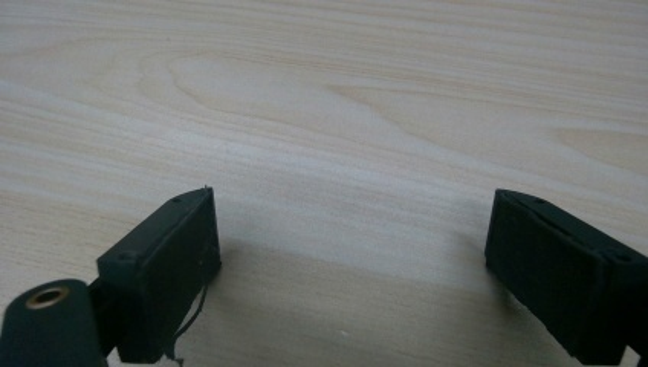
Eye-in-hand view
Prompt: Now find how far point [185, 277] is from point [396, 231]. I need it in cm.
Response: Point [396, 231] and point [185, 277] are 6.4 centimeters apart.

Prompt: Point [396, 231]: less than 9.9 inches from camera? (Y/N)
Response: Y

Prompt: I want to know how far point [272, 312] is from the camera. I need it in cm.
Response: From the viewpoint of this photo, point [272, 312] is 9.5 centimeters away.

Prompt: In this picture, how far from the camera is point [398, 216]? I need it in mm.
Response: In this image, the depth of point [398, 216] is roughly 110 millimeters.

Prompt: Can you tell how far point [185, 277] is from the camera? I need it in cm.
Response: The distance from the camera to point [185, 277] is 7.1 centimeters.

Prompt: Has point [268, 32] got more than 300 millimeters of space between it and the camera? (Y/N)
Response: N

